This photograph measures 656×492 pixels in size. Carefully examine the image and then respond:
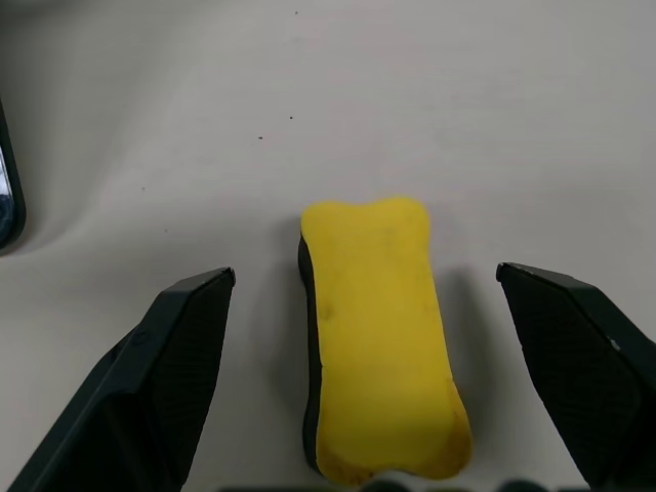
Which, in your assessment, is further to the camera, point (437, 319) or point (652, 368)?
point (437, 319)

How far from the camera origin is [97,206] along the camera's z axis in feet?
0.462

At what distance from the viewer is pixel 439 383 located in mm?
93

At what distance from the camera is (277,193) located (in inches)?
5.79

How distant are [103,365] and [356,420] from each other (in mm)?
53

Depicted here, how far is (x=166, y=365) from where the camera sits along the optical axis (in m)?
0.064

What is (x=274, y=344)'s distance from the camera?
0.393 feet

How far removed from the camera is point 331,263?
0.108 m

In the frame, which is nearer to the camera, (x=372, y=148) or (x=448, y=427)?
(x=448, y=427)

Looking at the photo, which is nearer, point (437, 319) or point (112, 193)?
point (437, 319)

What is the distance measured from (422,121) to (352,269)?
0.089 metres

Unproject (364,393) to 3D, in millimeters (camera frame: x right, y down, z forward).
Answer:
(9, 34, 92)

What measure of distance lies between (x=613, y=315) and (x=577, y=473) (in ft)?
0.158

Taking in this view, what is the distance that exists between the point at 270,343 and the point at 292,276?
0.075ft

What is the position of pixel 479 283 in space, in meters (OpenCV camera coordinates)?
(0.050, 0.012, 0.128)

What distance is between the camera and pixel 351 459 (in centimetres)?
8.5

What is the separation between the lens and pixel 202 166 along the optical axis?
153mm

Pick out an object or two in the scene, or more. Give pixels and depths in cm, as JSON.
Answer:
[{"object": "yellow eraser", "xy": [381, 333], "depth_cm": 9.9}]
